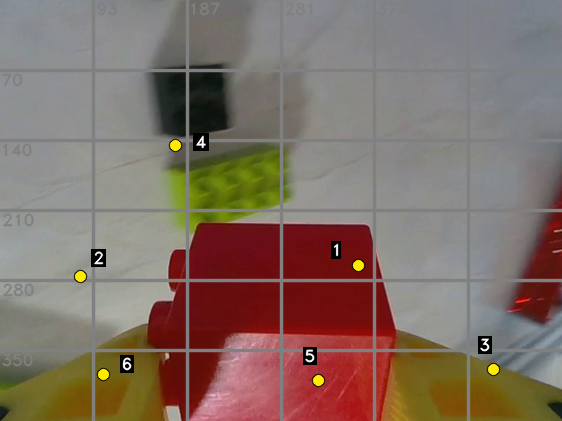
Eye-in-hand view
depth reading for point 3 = 74mm
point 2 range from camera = 208mm
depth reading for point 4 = 223mm
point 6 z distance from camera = 73mm
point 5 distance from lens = 79mm
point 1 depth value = 90mm
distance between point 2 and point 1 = 161mm
